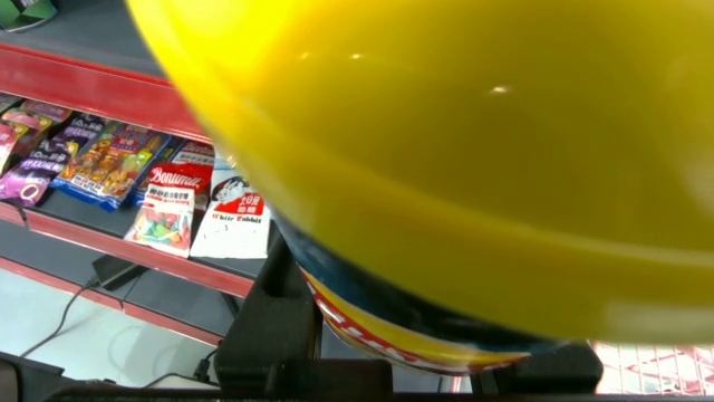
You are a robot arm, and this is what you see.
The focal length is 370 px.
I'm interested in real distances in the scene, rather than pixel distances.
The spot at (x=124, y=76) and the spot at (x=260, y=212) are 16.1 inches apart.
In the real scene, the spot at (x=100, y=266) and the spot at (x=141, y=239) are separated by 21.3 inches, point to point.
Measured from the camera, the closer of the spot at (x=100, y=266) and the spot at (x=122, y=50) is the spot at (x=122, y=50).
